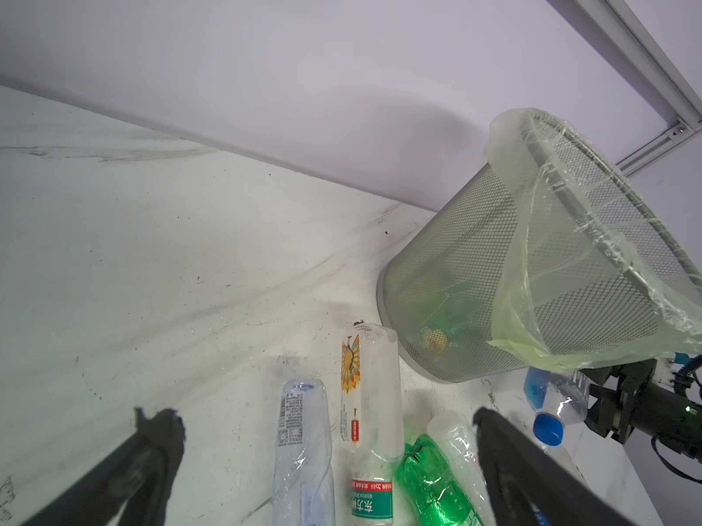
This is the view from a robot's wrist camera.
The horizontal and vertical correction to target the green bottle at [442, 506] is 11.5cm right and 26.9cm down.
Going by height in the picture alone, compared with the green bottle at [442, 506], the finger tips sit higher.
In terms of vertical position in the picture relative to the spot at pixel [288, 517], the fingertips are further up.
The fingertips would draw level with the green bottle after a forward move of 10.3cm.
